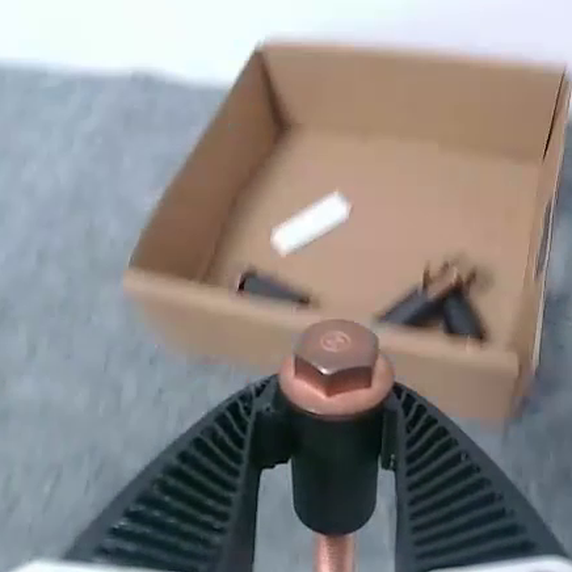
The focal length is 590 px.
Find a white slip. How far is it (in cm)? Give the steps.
Position in the image: (311, 221)
Endpoints: (270, 247), (348, 201)
Span in the image = √((348 − 270)² + (247 − 201)²) = 91 px
True span ≈ 5.8 cm
Distance from the camera = focal length × true span ÷ span in the image = 590 × 5.8 ÷ 91 = 37.6 cm
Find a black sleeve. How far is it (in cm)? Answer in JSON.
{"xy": [332, 483], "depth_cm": 12.2}
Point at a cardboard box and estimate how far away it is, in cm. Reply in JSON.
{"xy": [197, 311], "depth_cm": 27.6}
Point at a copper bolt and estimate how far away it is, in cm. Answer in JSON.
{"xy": [335, 366], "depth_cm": 11.1}
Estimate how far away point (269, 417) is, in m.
0.115
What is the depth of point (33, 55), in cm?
48.7
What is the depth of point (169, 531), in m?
0.085
